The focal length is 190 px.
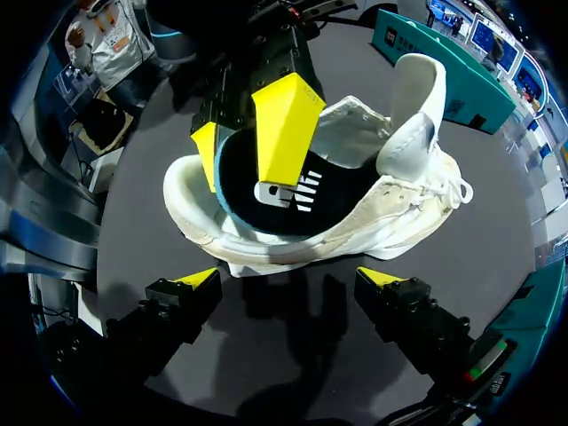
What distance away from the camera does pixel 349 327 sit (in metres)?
0.151

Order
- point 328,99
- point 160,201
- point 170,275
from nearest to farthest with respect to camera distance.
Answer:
point 170,275 → point 160,201 → point 328,99

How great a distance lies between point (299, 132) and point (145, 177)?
271 mm

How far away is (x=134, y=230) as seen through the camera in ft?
0.635

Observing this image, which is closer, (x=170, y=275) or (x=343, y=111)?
(x=343, y=111)

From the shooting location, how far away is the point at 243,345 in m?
0.147

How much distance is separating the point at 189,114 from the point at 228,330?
32.6 cm

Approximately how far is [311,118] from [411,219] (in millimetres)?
117

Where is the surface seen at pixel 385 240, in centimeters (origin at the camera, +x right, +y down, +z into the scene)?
(7.5, 2.8, 13.0)

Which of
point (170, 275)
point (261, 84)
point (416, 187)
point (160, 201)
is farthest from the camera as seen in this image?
point (160, 201)

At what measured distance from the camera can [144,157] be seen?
239 mm

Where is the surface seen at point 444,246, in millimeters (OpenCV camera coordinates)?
(196, 53, 172)

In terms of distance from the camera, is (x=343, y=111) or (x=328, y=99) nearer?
(x=343, y=111)

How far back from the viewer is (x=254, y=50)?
0.077 metres

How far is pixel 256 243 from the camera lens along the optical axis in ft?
0.334

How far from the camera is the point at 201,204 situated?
3.54 inches

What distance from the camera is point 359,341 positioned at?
0.471 ft

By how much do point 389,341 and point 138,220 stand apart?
0.291 meters

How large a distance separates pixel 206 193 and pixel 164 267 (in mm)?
149

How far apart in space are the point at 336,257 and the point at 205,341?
0.551 feet

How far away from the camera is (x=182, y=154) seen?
23.3cm

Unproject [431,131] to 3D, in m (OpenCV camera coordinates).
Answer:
(0.056, -0.028, 0.053)
